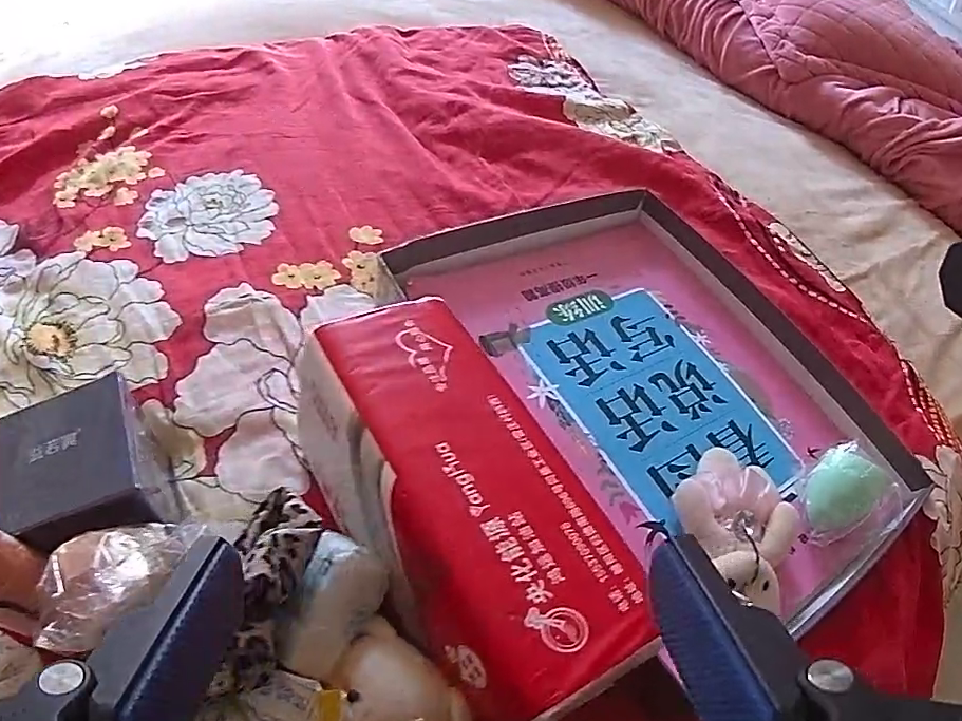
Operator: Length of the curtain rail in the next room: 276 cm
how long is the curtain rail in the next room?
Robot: The curtain rail is 276 cm long.
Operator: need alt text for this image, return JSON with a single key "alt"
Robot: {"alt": "Gripper jaws over a bed covered with a red floral cloth, holding a red pack, a shallow open box, a small dark box and plush toys"}
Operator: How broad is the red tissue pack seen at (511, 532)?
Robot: ~0.07 meters
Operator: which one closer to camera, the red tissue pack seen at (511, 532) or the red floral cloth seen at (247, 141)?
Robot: the red tissue pack
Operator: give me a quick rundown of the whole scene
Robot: A floral cloth is spread over a bed, with a shallow open box, a red printed pack and a small dark box on it. There are some plush toys and plastic-wrapped items near the bottom, and a soft green item in the open box. Two dark gripper jaws reach in from the bottom edge.
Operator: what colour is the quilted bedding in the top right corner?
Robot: It's a dusty pink.
